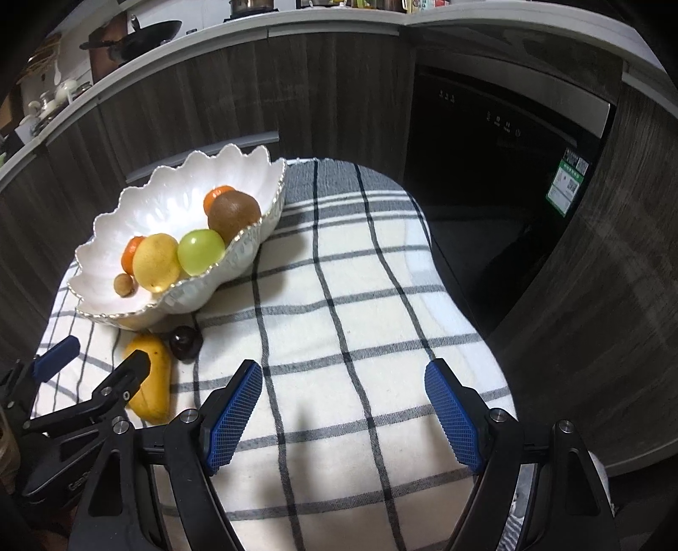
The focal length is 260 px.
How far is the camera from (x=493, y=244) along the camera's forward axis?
432 millimetres

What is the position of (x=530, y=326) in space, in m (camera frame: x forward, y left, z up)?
(0.344, -0.306, -0.055)

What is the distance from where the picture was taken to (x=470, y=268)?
53.8cm

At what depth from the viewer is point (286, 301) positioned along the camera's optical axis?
0.226 meters

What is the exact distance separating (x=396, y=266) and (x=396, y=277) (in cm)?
1.4

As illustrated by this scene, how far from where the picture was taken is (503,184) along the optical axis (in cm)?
35.8

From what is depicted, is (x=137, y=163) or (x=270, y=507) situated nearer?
(x=270, y=507)

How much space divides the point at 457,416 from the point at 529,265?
1.229 ft

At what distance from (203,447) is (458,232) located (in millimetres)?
621

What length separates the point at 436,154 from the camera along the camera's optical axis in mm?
569

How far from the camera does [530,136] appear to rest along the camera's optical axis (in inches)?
9.97

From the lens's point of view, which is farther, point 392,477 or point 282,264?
point 282,264

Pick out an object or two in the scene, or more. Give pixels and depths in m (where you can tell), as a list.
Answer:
- yellow mango (155, 382): 0.151 m
- white scalloped bowl (106, 263)
- dark plum (185, 341): 0.181 m
- black built-in appliance (500, 170): 0.351 m

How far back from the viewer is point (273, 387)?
0.584ft

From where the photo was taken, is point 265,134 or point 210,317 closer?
point 210,317

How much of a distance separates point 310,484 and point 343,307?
0.142 metres

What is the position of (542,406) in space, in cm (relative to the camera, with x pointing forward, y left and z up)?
(30.5, -32.8, -18.8)

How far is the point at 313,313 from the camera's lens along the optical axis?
0.217 metres
